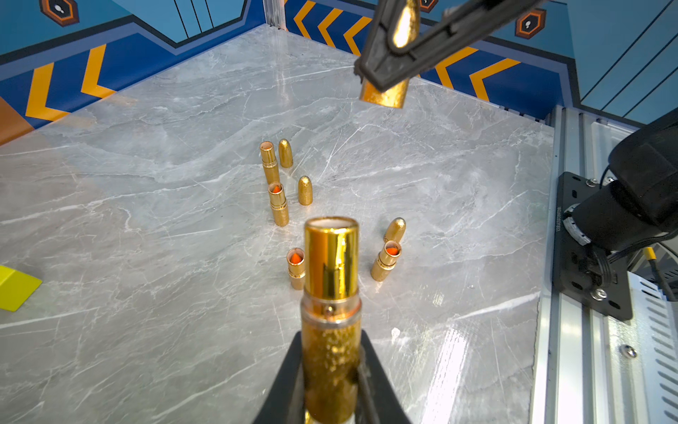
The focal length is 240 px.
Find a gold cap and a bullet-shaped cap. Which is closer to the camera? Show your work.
Gold cap: at (330, 231), depth: about 6.5 cm
Bullet-shaped cap: at (304, 189), depth: about 29.4 cm
Comparison: 6.5 < 29.4
Closer: gold cap
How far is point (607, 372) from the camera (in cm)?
22.5
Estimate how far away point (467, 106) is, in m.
0.462
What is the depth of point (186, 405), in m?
0.195
